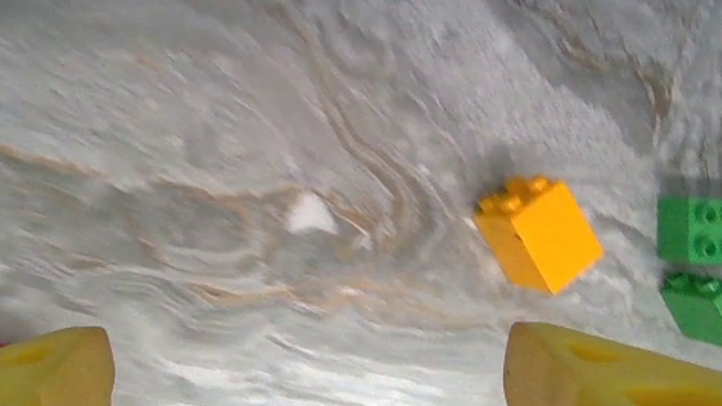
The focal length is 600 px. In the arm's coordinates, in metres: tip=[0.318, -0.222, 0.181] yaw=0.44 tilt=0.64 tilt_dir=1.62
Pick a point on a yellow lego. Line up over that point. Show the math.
Yellow lego: at (537, 230)
Spot straight below the gripper: (199, 270)
Error right in the image: about 0.139 m
Error up in the image: about 0.015 m
Image right, in the arm's axes = (cos(yaw), sin(yaw)) = (cos(0.44), sin(0.44)) = (0.905, 0.426)
Image up, in the arm's axes = (-sin(yaw), cos(yaw)) = (-0.426, 0.905)
Move = error right * image right + error up * image up = 0.139 * (0.905, 0.426) + 0.015 * (-0.426, 0.905) = (0.119, 0.073) m
Target = tip + move = (0.318, -0.222) + (0.119, 0.073) = (0.437, -0.149) m
Length of the move = sqrt(0.119^2 + 0.073^2) = 0.140 m
Lined up already (within 0.02 m)? 0.140 >= 0.02, so no
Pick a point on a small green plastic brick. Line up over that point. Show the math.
Small green plastic brick: at (716, 311)
Spot straight below the gripper: (199, 270)
Error right in the image: about 0.234 m
Error up in the image: about -0.023 m
Image right, in the arm's axes = (cos(yaw), sin(yaw)) = (cos(0.44), sin(0.44)) = (0.905, 0.426)
Image up, in the arm's axes = (-sin(yaw), cos(yaw)) = (-0.426, 0.905)
Move = error right * image right + error up * image up = 0.234 * (0.905, 0.426) + (-0.023) * (-0.426, 0.905) = (0.222, 0.079) m
Target = tip + move = (0.318, -0.222) + (0.222, 0.079) = (0.540, -0.143) m
Length of the move = sqrt(0.222^2 + 0.079^2) = 0.236 m
Lined up already (within 0.02 m)? 0.236 >= 0.02, so no
